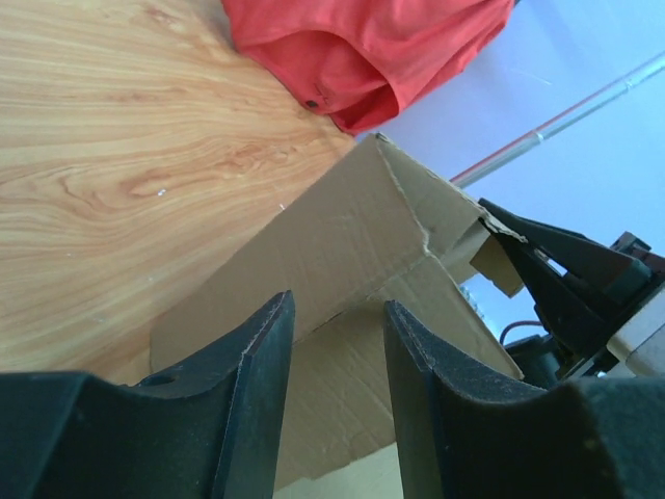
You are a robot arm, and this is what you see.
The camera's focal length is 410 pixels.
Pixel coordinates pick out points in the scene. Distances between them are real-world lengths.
The vector from the spot at pixel x=158, y=130 to the spot at pixel x=183, y=192 has a length of 2.5 in.
From where the picture was taken, the spot at pixel x=158, y=130 is about 13.6 in away.
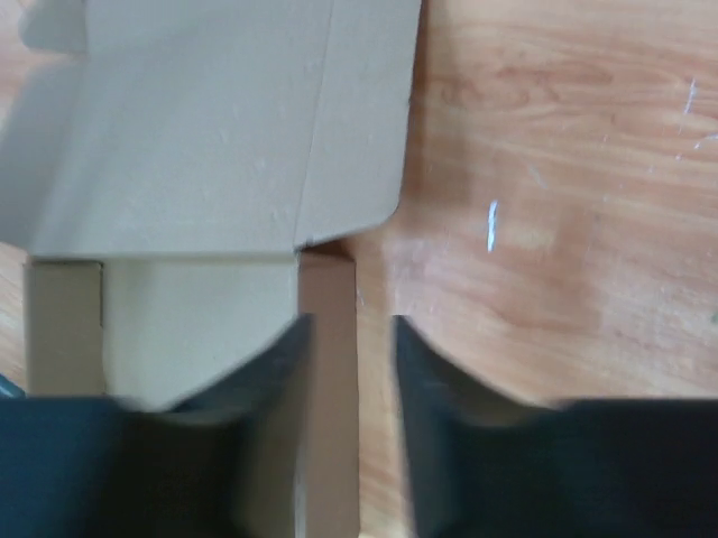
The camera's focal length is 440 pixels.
The vector from the spot at pixel x=439, y=144 to the spot at pixel x=305, y=85 has a length of 3.4 in.
From where the picture was taken, the spot at pixel x=491, y=141 is about 9.2 in away.
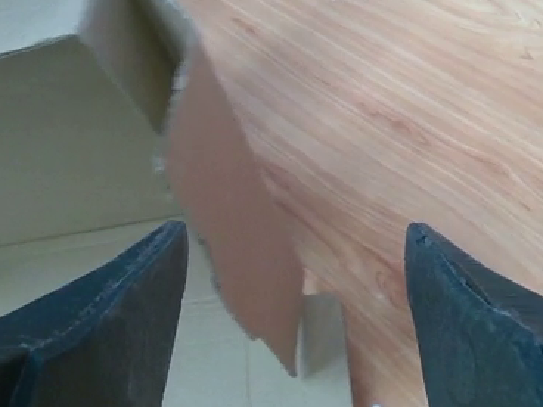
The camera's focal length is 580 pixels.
The vector from the spot at pixel x=179, y=351 to the spot at pixel x=124, y=242 has a length of 3.3 in.
From where the picture was taken, the spot at pixel x=124, y=242 is about 14.7 in away.
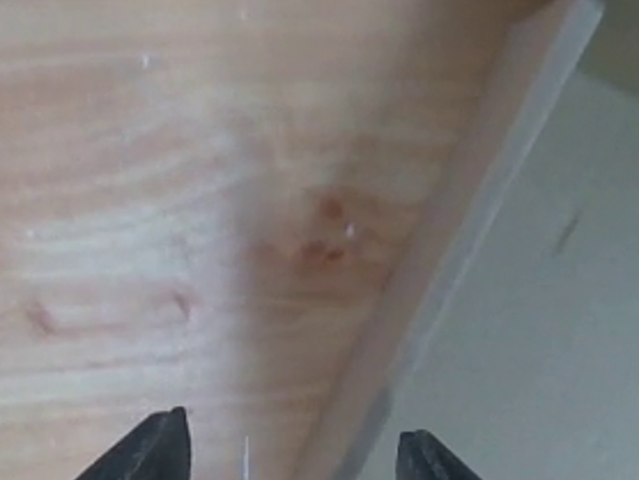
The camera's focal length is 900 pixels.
The vector from the spot at pixel x=325, y=173 to the spot at pixel x=460, y=198 has a length of 1.7 in.
From where the picture was taken, the spot at pixel x=129, y=285 is about 8.8 in away.
